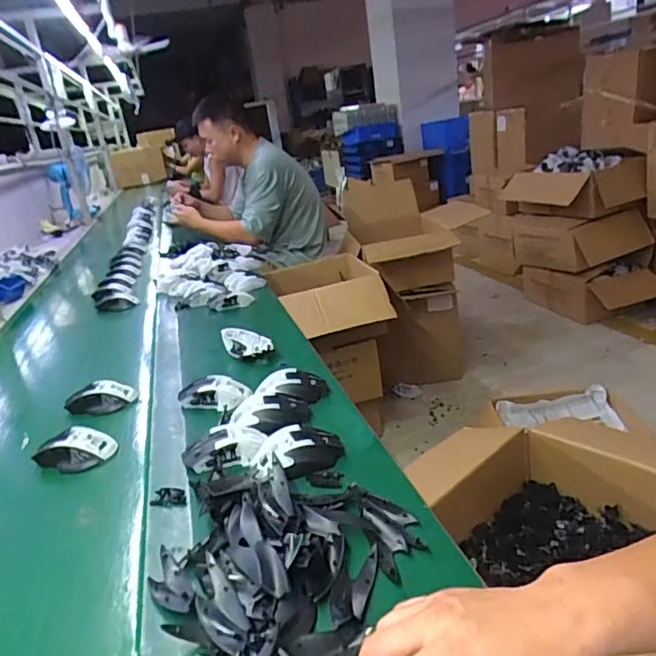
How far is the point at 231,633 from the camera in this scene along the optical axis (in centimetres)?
45.0

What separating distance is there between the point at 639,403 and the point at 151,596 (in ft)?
5.869

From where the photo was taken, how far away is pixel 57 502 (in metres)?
0.684

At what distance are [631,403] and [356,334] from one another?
998 mm

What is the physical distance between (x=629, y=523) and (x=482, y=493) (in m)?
0.278

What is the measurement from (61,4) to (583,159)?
2115 mm

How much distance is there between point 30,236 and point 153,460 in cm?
218.5

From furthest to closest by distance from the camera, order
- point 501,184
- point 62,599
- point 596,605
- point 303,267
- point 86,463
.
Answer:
point 501,184 → point 303,267 → point 86,463 → point 62,599 → point 596,605

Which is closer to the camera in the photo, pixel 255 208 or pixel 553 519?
pixel 553 519

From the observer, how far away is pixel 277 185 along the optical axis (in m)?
1.935

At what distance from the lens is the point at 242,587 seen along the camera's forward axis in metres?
0.494

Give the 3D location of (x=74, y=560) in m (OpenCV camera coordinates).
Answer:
(-0.272, 0.250, 0.584)

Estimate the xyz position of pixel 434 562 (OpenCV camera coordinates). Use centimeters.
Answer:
(10.2, 22.5, 52.2)

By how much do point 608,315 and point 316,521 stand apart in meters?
2.103

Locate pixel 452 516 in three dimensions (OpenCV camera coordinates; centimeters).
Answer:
(26.7, 40.1, 115.9)

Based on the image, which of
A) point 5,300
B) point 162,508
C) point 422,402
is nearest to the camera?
point 162,508

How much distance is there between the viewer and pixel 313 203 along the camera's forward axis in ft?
6.749

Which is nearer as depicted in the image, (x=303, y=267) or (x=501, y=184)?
(x=303, y=267)

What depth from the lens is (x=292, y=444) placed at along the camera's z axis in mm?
672

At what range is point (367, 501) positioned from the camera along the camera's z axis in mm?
584

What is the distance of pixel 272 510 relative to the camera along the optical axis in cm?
57.9

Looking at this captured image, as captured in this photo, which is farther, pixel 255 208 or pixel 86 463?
pixel 255 208

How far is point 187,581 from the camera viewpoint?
0.516m
